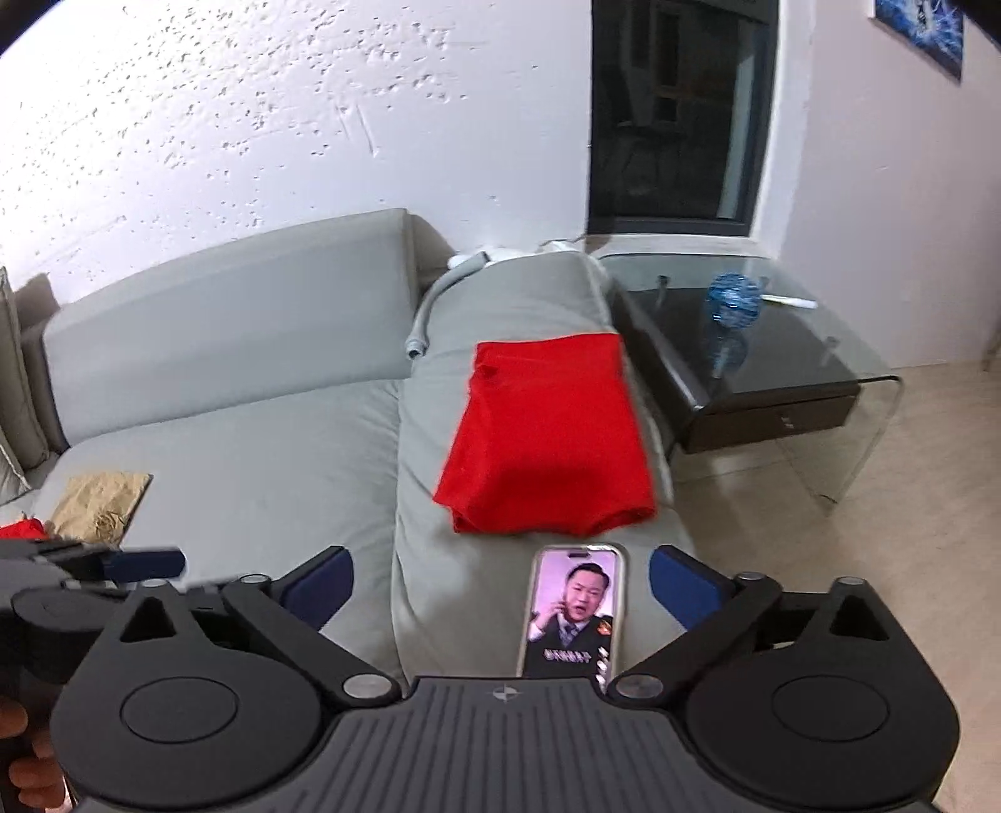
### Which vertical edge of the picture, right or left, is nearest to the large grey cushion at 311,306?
left

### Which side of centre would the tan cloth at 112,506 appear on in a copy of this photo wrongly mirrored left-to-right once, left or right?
right

